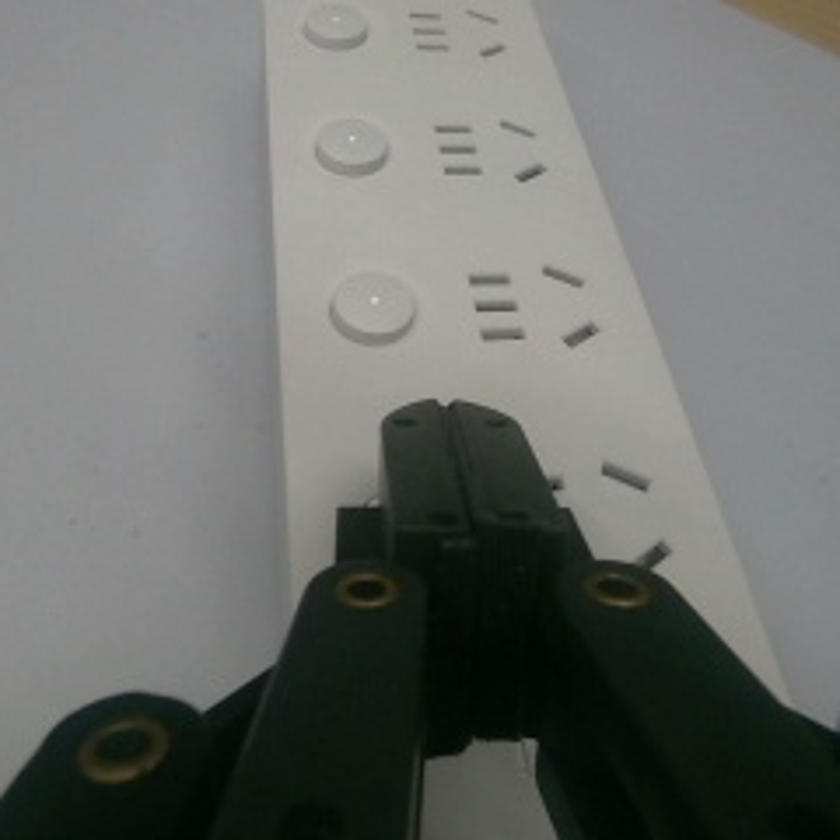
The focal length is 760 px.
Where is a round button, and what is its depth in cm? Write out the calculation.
Location: (372, 306)
Edges: (330, 309), (414, 309)
Size in the image = 414 - 330 = 84 px
Physical size ≈ 1.3 cm
Depth = focal length * physical size / size in the image = 760 * 1.3 / 84 = 11.8 cm
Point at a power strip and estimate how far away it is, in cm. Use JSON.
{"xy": [460, 288], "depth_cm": 12.8}
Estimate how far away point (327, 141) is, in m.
0.149
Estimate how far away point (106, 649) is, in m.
0.128
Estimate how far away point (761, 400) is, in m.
0.169
